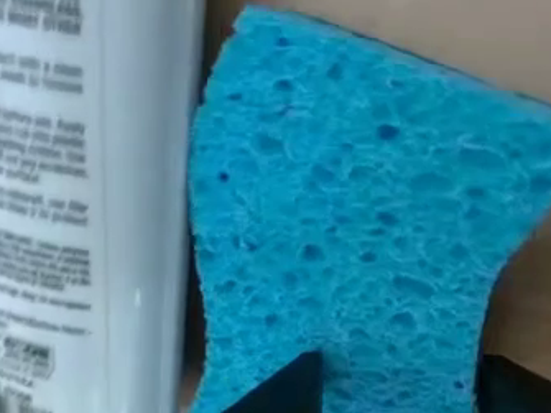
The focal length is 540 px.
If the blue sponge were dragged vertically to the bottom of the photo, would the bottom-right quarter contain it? yes
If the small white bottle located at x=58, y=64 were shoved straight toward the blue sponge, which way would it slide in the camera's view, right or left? right
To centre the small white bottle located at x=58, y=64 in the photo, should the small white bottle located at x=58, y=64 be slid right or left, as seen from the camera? right
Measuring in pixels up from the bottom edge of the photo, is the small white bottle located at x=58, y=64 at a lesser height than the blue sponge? no
